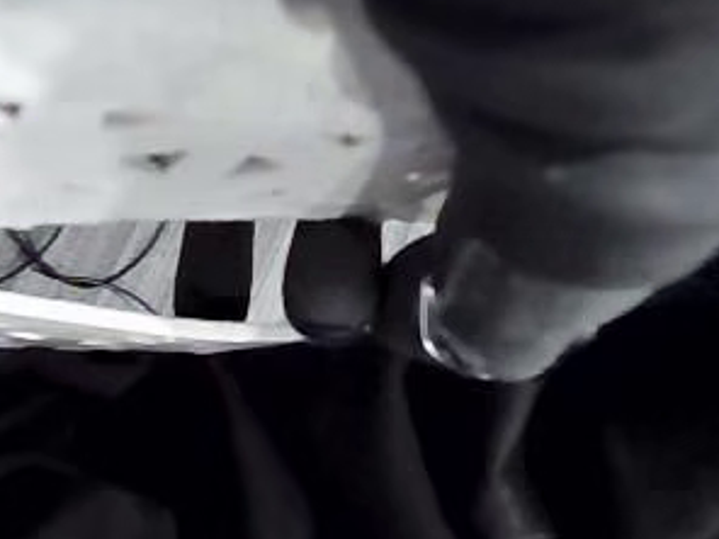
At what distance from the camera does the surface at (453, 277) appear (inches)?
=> 3.5 inches
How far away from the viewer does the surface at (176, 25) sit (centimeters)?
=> 5.7 centimeters
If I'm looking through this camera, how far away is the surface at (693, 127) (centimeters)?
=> 6.0 centimeters
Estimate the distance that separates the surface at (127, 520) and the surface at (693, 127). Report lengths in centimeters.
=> 10.0 centimeters
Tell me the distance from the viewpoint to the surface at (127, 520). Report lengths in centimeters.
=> 11.7 centimeters
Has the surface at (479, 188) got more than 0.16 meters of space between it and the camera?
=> nope
